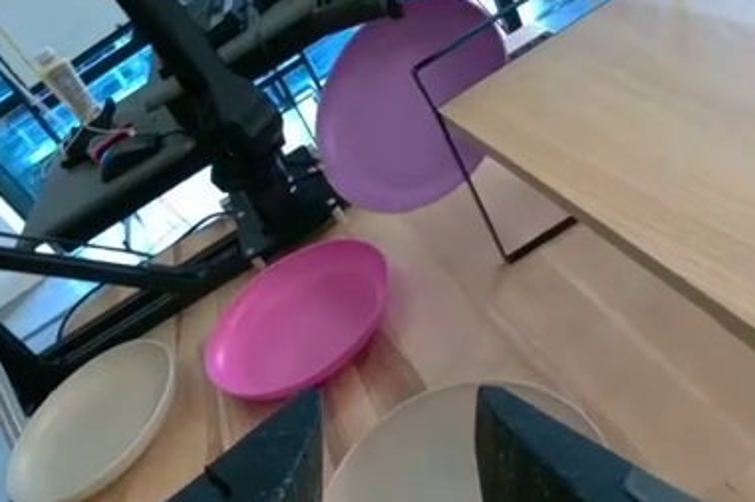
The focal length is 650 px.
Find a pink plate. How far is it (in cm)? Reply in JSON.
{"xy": [299, 322], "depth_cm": 62.1}
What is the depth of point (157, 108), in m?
1.035
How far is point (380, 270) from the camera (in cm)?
58.9
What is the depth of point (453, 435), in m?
0.439
